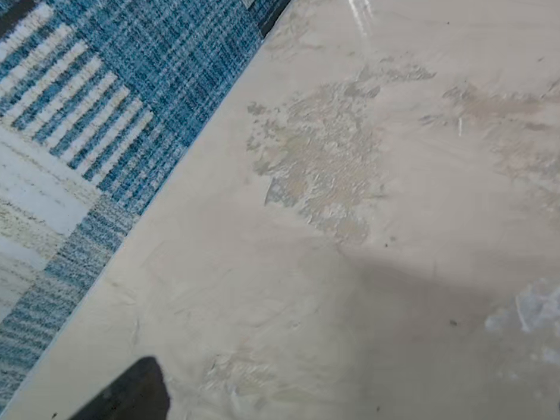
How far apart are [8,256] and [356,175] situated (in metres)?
0.23

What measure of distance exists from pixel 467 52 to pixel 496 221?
118 mm

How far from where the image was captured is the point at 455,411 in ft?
0.48

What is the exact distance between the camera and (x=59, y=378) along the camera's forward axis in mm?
264

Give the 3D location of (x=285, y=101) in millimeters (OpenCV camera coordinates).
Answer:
(5, -75, 292)

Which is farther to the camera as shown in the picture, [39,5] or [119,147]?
[119,147]

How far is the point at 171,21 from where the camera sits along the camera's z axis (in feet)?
1.10

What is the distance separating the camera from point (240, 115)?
0.31m

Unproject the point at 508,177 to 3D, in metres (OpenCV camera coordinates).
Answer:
(0.111, -0.014, 0.175)

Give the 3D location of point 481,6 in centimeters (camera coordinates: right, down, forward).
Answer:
(13.8, -13.2, 24.0)

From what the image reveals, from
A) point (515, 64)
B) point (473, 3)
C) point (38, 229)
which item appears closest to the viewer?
point (515, 64)

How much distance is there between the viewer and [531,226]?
0.523 feet

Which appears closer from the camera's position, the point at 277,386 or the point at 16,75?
the point at 277,386

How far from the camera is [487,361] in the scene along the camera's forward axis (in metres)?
0.15

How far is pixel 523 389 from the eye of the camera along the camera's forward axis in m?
0.14

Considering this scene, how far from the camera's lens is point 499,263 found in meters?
0.16

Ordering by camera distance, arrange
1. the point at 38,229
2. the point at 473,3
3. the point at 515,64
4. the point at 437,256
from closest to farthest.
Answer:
the point at 437,256
the point at 515,64
the point at 473,3
the point at 38,229

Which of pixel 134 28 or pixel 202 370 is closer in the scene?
pixel 202 370

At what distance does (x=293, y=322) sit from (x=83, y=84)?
0.718ft

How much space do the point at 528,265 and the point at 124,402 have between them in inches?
5.82

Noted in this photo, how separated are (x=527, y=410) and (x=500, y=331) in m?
0.03

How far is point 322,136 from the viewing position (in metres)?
0.25
